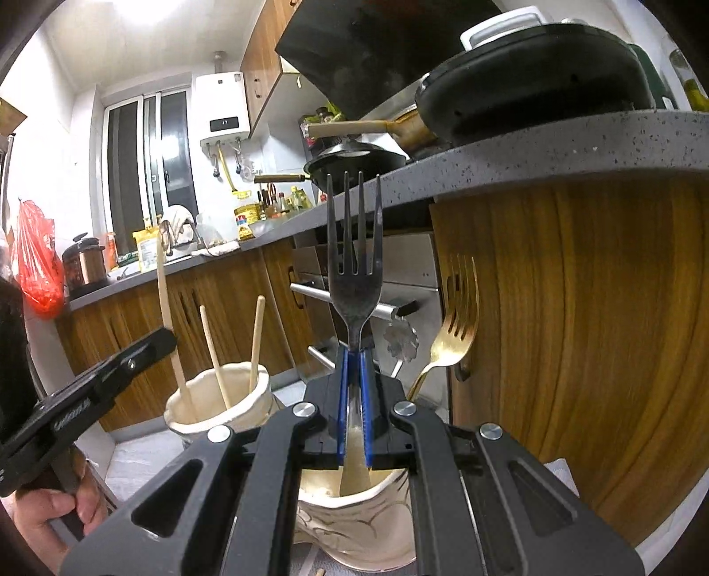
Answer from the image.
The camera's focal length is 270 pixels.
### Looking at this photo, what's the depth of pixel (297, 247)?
0.86 m

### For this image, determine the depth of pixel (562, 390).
0.22 m

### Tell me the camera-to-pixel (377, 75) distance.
0.81 m

